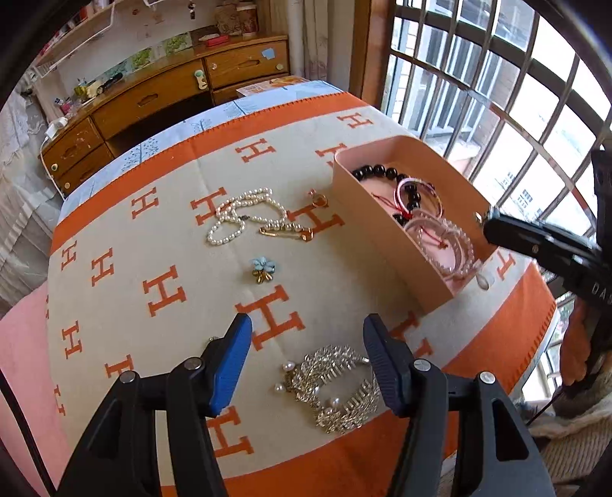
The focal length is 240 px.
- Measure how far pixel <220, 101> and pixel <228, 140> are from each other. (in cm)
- 67.4 centimeters
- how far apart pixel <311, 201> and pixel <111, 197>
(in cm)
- 32.7 centimeters
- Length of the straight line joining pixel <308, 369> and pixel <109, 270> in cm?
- 25.9 centimeters
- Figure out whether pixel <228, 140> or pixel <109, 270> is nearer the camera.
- pixel <109, 270>
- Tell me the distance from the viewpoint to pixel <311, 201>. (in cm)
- 24.9 centimeters
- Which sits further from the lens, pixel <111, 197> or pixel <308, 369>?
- pixel <111, 197>
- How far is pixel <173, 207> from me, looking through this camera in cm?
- 25.5 centimeters
